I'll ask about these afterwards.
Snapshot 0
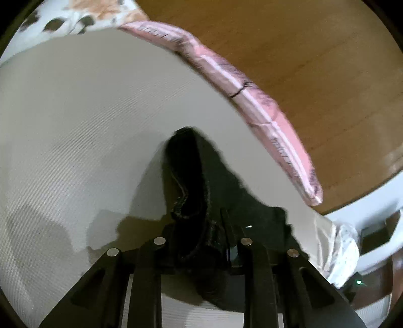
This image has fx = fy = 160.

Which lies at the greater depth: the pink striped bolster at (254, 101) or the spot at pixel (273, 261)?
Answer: pink striped bolster at (254, 101)
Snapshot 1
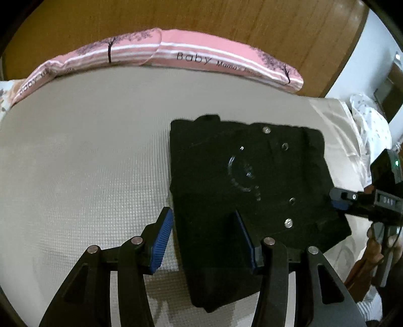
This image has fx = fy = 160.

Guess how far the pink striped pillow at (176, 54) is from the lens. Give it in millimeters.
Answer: 322
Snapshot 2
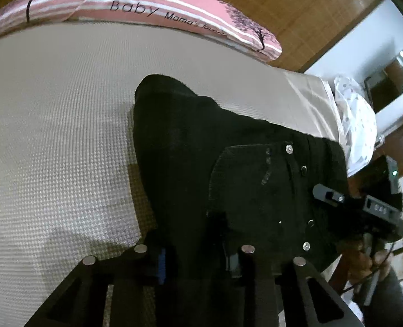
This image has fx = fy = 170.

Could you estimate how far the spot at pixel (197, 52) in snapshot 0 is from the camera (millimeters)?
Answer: 354
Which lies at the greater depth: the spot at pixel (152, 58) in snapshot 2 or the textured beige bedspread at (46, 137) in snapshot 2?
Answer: spot at pixel (152, 58) in snapshot 2
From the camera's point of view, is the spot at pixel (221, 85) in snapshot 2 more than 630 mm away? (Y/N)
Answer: N.
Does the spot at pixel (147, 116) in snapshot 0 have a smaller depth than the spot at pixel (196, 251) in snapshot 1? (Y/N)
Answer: N.
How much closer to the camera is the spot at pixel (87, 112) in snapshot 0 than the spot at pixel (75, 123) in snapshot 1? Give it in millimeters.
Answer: 48
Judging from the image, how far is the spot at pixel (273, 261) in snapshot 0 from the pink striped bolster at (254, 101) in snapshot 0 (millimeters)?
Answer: 457
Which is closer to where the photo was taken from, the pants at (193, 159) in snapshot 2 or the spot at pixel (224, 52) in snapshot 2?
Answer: pants at (193, 159) in snapshot 2
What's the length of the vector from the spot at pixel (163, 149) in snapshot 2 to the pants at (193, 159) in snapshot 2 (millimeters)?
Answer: 22
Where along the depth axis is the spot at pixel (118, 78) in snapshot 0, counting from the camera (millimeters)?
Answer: 197
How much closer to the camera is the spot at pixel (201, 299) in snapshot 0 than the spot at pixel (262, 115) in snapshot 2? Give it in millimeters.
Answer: 150
